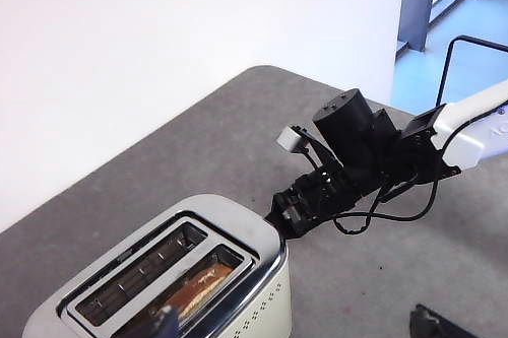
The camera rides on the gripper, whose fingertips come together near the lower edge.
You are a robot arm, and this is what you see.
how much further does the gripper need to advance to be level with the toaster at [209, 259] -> 32.0 cm more.
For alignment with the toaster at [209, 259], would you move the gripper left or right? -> Going by the photo, left.
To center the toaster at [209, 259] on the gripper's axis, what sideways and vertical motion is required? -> You'd move 8.8 cm to the left and 12.5 cm down.
